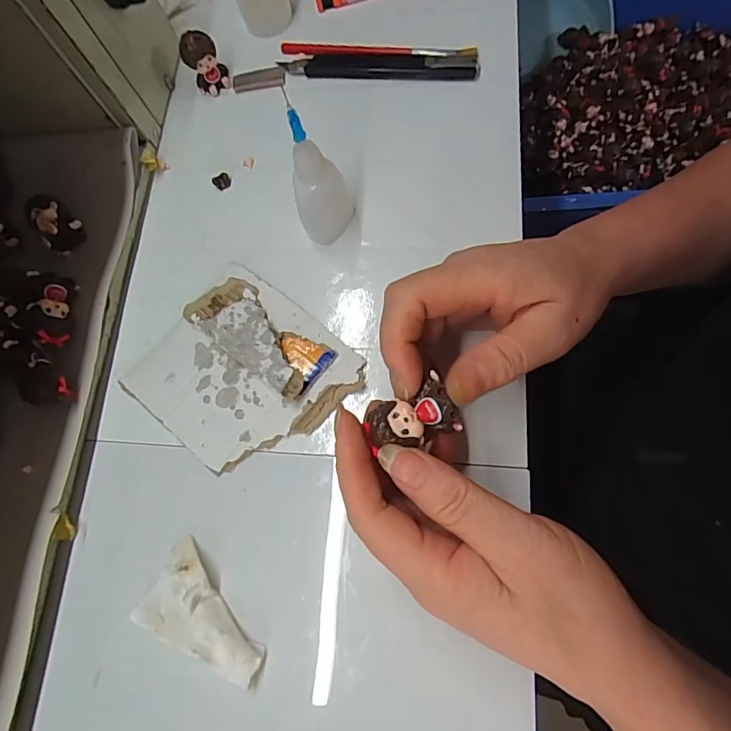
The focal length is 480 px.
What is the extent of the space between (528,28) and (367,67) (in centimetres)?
53.9

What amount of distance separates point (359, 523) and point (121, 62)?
0.32 metres

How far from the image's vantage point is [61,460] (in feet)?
0.91

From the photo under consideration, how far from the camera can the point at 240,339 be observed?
287 mm

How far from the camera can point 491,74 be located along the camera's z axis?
335 millimetres

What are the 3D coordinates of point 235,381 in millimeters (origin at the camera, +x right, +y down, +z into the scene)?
(-77, 10, 285)

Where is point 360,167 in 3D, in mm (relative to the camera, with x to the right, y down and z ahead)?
(-4, -133, 325)

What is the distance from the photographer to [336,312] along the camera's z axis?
29.5cm

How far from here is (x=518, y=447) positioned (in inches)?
10.09

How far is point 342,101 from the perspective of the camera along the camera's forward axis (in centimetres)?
33.9

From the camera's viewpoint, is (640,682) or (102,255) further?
(102,255)

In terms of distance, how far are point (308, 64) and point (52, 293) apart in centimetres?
23.7

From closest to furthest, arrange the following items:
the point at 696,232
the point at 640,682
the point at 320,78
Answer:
the point at 640,682
the point at 696,232
the point at 320,78

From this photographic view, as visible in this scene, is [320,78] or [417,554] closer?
[417,554]

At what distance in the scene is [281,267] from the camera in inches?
12.15

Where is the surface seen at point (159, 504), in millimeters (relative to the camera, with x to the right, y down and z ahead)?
(-117, 79, 275)

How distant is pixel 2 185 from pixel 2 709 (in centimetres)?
31.0

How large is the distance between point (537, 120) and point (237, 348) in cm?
61.9

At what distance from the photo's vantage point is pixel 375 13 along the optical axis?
358mm

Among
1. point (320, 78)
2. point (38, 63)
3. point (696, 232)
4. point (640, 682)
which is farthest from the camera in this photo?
point (320, 78)

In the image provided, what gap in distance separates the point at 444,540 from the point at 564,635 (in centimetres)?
5.1

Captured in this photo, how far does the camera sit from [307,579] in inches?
9.93

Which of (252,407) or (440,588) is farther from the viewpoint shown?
(252,407)
